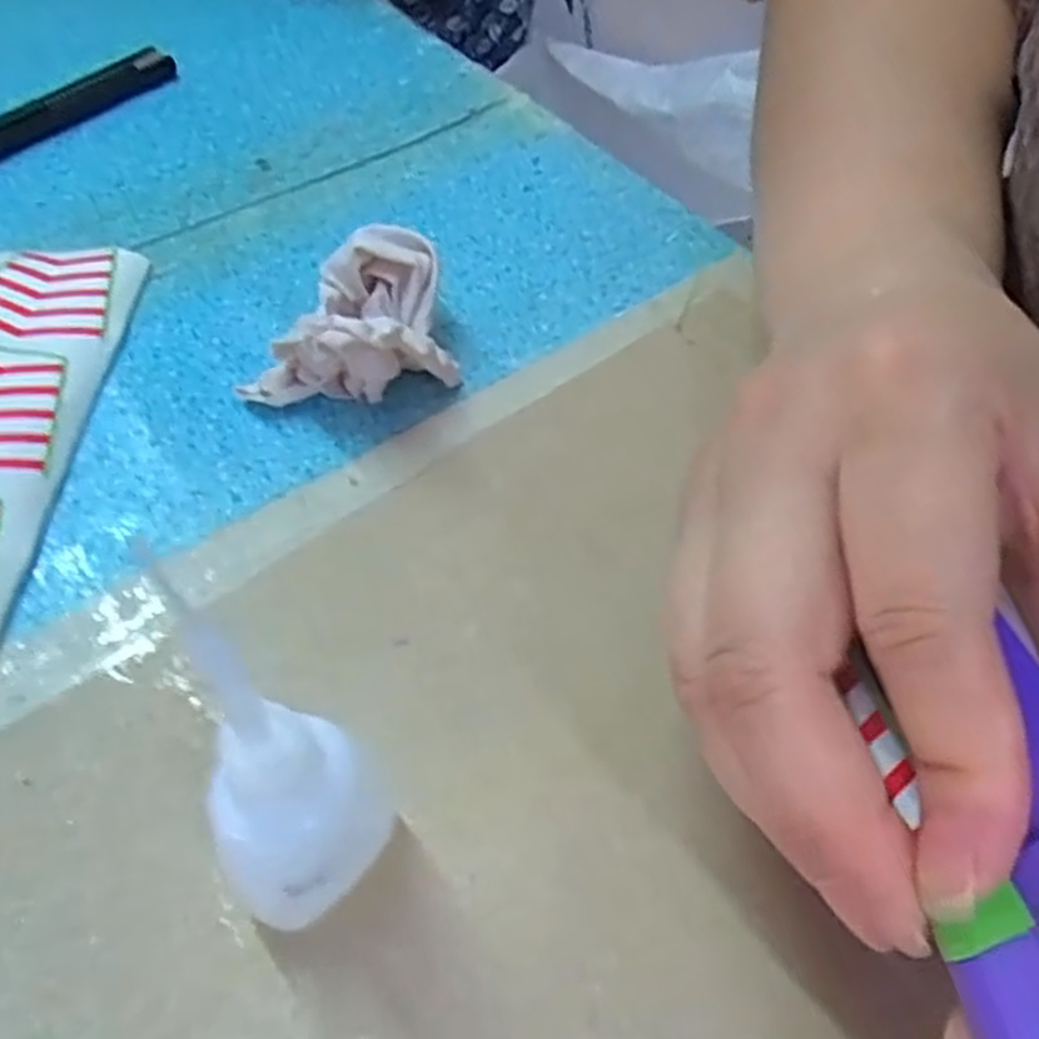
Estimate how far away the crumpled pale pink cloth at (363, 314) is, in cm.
27.0
